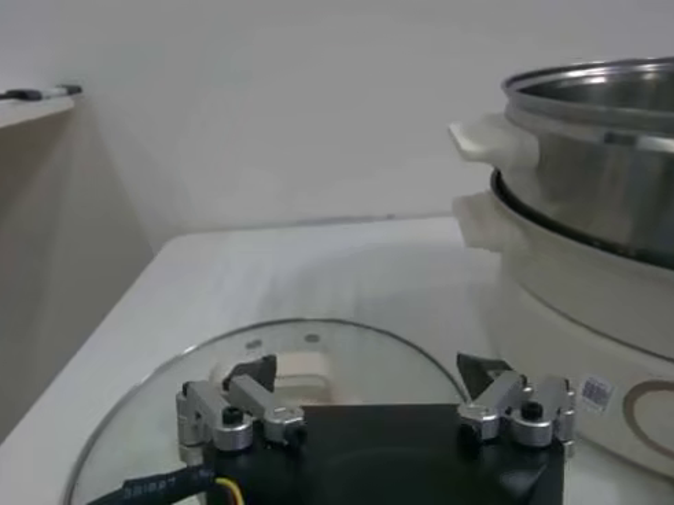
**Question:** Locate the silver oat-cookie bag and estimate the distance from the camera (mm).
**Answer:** There isn't a silver oat-cookie bag in this view.

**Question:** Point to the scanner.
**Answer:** I can't see the scanner here.

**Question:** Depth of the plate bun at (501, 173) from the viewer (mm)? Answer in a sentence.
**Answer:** I can't tell, because I don't see any plate bun.

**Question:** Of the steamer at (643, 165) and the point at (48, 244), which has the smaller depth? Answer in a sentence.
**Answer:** The steamer at (643, 165) is the nearer one.

